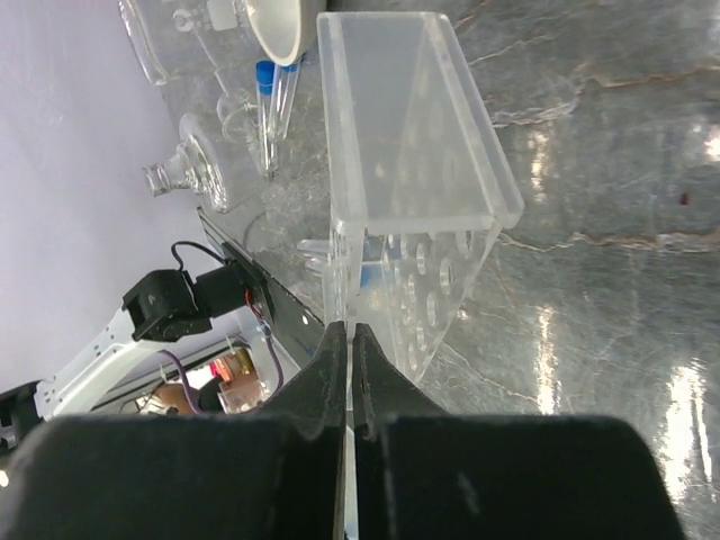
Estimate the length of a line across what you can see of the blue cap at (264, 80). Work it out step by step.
Physical size ≈ 2.0 cm
Opposite edges: (264, 60), (264, 93)
Size in the image = 93 − 60 = 33 px
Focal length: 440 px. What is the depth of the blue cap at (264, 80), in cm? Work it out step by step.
Distance from the camera = focal length × physical size / size in the image = 440 × 2.0 / 33 = 26.7 cm
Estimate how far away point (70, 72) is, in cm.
68.1
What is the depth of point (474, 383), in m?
0.20
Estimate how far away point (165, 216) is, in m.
0.81
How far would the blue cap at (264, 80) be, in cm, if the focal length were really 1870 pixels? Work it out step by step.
Distance from the camera = focal length × physical size / size in the image = 1870 × 2.0 / 33 = 113.3 cm
